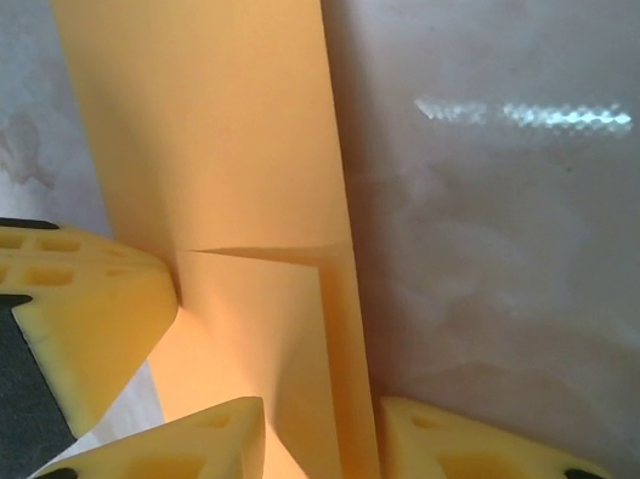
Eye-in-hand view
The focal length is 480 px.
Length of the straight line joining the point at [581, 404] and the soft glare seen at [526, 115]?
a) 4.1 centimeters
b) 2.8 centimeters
a
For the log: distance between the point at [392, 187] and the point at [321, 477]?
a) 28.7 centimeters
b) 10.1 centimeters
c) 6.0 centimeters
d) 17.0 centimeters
c
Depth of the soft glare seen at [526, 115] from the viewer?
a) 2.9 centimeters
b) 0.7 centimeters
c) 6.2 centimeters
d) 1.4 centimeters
c
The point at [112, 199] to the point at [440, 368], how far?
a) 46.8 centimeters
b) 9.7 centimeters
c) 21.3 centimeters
b
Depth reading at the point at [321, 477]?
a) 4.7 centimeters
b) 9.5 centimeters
b
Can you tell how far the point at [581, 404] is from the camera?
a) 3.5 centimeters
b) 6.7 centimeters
b
